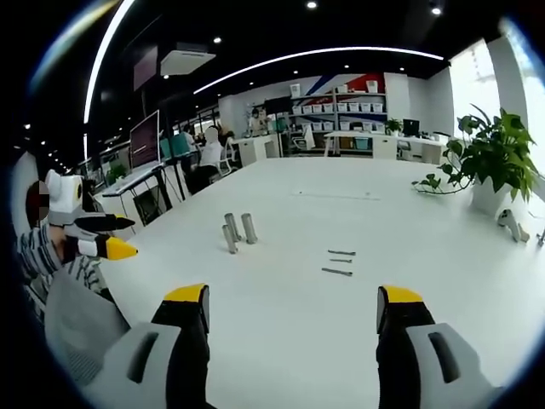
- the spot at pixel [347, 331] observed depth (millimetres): 179
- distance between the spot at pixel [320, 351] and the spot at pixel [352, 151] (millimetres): 4967
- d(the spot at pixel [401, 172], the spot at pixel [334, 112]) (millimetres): 4813
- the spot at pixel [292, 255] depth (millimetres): 332
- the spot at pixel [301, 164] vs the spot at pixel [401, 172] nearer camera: spot at pixel [401, 172]
